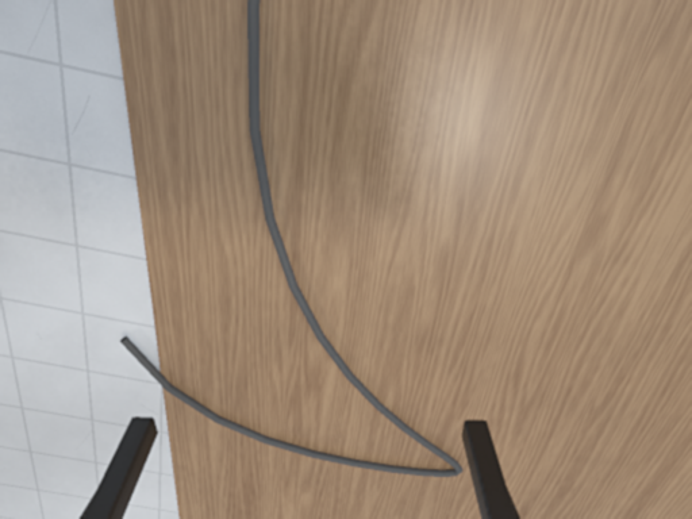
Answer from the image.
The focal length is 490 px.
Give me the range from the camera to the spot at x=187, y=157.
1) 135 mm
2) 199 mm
2)
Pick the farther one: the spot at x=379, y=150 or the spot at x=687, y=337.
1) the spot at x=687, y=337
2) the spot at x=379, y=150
1)
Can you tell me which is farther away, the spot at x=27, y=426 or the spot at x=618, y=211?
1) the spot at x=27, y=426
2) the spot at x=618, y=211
1)
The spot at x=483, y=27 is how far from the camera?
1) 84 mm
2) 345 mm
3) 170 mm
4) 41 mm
3)
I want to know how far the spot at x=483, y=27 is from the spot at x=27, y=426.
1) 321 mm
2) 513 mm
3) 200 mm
1)
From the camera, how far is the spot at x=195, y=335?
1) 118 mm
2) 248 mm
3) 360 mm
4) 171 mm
2)
